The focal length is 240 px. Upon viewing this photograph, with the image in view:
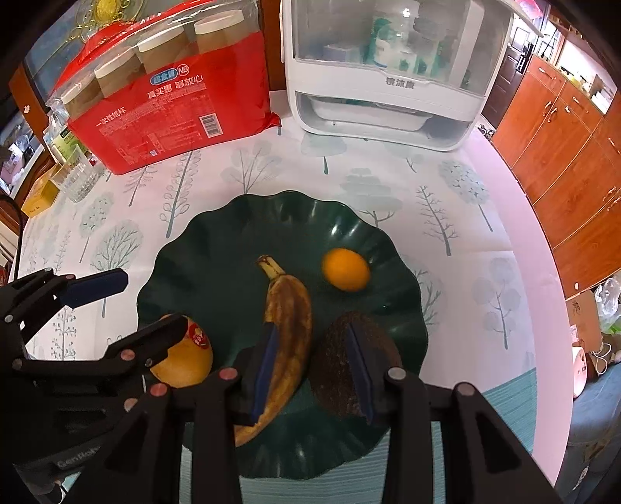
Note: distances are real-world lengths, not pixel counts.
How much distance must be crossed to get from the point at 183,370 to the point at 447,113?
1.179 ft

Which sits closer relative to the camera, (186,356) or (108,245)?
(186,356)

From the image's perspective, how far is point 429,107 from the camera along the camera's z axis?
20.0 centimetres

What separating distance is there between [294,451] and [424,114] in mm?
375

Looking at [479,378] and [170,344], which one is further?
[479,378]

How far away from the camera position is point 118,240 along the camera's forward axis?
0.739 ft

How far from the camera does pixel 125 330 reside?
0.601ft

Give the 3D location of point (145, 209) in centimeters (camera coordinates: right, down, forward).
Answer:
(-21.1, -7.3, 24.2)

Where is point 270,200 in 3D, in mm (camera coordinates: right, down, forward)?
(-38, -61, 211)

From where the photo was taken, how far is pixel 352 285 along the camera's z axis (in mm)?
174

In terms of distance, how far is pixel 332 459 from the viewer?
0.127m

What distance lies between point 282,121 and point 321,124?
0.220ft

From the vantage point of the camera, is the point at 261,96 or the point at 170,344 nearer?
the point at 170,344

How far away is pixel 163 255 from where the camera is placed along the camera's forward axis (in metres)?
0.186

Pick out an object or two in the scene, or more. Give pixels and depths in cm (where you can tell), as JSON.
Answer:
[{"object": "brown-spotted overripe banana", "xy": [289, 321], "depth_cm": 15.1}, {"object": "small smooth orange", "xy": [346, 269], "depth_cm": 17.0}, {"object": "rough dark brown avocado", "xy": [342, 360]}]

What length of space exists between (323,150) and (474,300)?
24.5 centimetres

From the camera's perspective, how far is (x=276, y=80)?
1.095ft

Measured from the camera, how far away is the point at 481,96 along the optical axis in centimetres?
17.2
